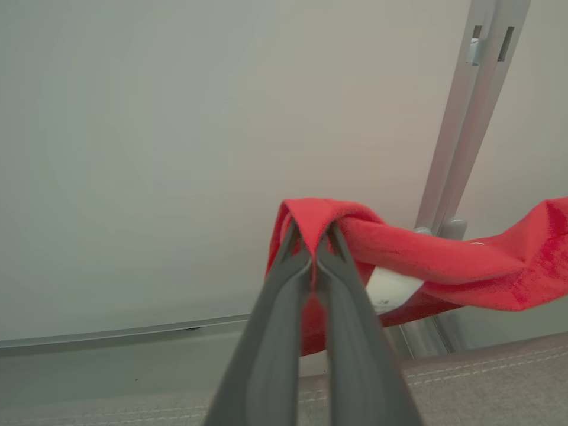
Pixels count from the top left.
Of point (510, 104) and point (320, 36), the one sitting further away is point (510, 104).
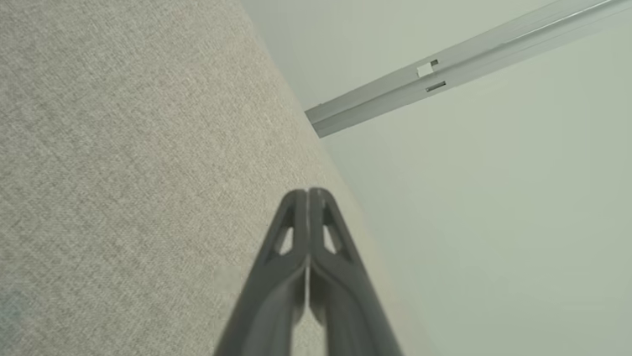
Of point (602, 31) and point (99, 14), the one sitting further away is point (602, 31).
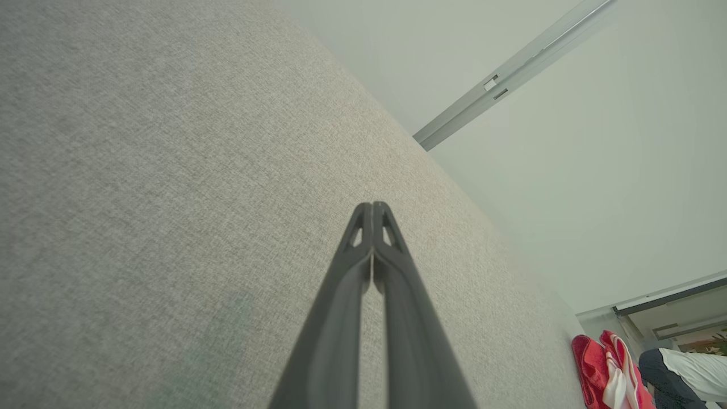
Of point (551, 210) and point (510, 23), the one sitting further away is point (551, 210).
